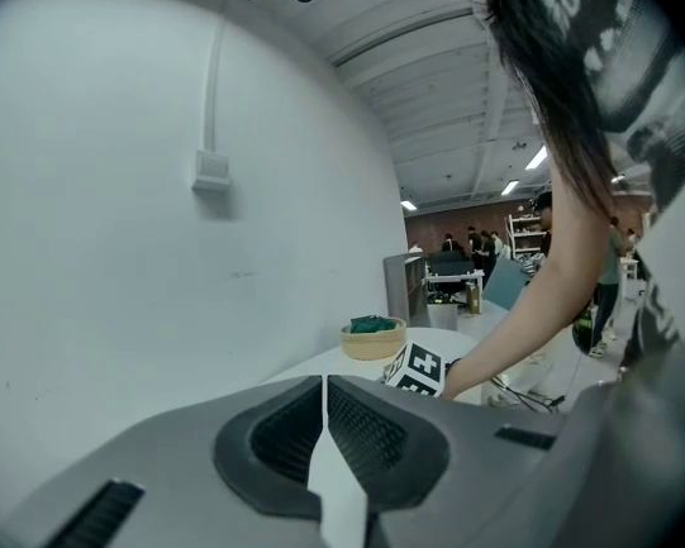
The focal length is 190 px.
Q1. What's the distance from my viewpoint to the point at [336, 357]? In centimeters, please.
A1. 60.8 centimeters

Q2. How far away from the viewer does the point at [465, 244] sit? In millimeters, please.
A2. 4685 millimeters

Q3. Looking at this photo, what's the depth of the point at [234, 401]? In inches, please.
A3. 2.5 inches

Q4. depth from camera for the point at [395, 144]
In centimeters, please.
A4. 251.8 centimeters

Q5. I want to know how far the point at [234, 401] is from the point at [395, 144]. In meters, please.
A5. 3.263 meters

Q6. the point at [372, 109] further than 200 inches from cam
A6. Nope

